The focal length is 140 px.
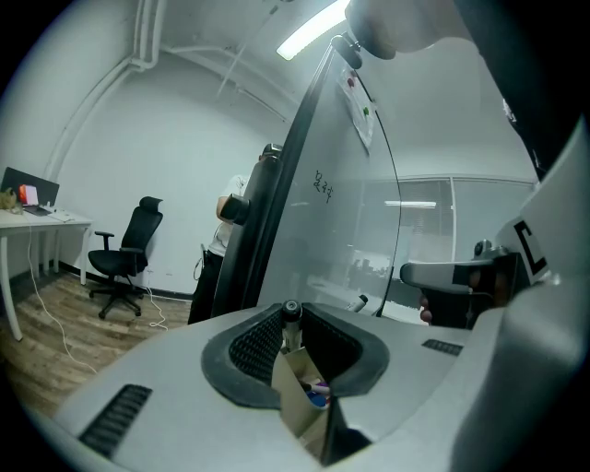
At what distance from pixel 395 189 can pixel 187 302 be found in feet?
8.278

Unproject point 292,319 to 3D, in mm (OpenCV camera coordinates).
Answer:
(-2, 63, 96)

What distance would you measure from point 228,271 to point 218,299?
33mm

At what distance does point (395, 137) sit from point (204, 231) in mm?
3274

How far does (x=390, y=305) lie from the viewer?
1.327 meters

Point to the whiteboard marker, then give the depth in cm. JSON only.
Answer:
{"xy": [292, 327], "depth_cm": 9.8}

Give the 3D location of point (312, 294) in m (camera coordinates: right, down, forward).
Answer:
(0.026, 0.091, 0.207)

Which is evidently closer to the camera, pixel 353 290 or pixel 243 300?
pixel 243 300

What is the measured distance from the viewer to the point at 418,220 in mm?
1398

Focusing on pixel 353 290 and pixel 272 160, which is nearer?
pixel 272 160

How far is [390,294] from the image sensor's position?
4.687 feet

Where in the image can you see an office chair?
(129,243)

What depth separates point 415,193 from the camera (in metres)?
1.479

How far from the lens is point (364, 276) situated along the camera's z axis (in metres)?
0.410

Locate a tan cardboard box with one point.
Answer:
(296,391)

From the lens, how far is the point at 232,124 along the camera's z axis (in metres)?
1.658

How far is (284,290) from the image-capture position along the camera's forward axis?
0.535 ft

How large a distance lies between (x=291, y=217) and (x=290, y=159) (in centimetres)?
6.6

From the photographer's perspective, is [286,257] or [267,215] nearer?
[267,215]

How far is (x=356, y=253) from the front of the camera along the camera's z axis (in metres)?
0.321
